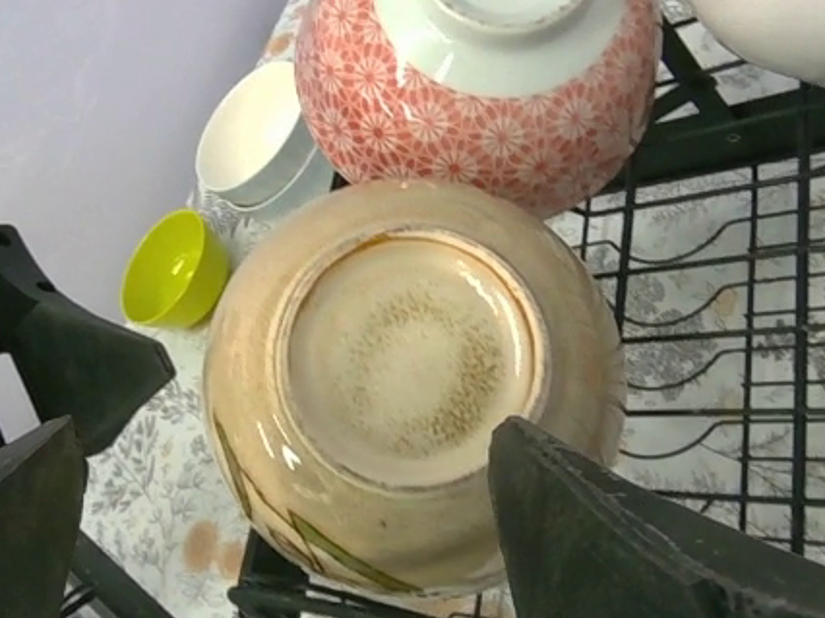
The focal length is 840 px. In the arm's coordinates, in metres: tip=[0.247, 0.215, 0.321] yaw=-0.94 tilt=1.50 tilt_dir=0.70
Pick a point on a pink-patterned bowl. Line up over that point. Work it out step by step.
Pink-patterned bowl: pixel (477, 37)
Spot straight below the gripper: (430, 501)
Offset right in the image ≈ 0.034 m
Offset up in the image ≈ 0.115 m
Image right, in the arm's axes = (cos(yaw), sin(yaw)) = (cos(-0.94), sin(-0.94)) = (0.590, -0.808)
Image up, in the arm's axes = (-sin(yaw), cos(yaw)) = (0.808, 0.590)
Move = offset right · image right + offset up · image up = 0.034 · (0.590, -0.808) + 0.115 · (0.808, 0.590) = (0.113, 0.040) m
New position = tip + move = (0.247, 0.215) + (0.113, 0.040) = (0.360, 0.255) m
Length of the move = √(0.113² + 0.040²) = 0.120 m
Lined up already (within 0.02 m)? 0.120 ≥ 0.02, so no
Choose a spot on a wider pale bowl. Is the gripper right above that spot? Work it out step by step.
Wider pale bowl: pixel (415, 328)
Spot straight below the gripper: (430, 501)
Offset right in the image ≈ 0.007 m
Offset up in the image ≈ 0.036 m
Image right, in the arm's axes = (cos(yaw), sin(yaw)) = (cos(-0.94), sin(-0.94)) = (0.590, -0.808)
Image up, in the arm's axes = (-sin(yaw), cos(yaw)) = (0.808, 0.590)
Move = offset right · image right + offset up · image up = 0.007 · (0.590, -0.808) + 0.036 · (0.808, 0.590) = (0.033, 0.016) m
New position = tip + move = (0.247, 0.215) + (0.033, 0.016) = (0.280, 0.231) m
Length of the move = √(0.033² + 0.016²) = 0.037 m
Lined up (within 0.02 m)? 0.037 ≥ 0.02, so no
